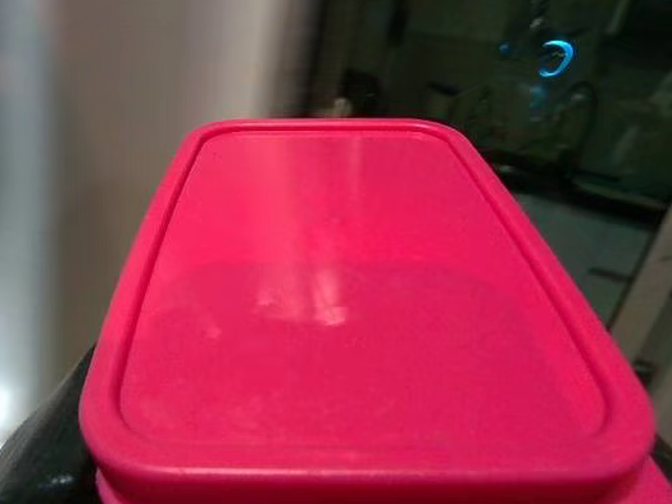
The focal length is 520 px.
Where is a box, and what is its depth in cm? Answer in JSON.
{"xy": [368, 325], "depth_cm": 6.3}
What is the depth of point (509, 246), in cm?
7.1
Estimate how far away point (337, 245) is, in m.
0.073
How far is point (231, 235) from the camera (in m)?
0.075
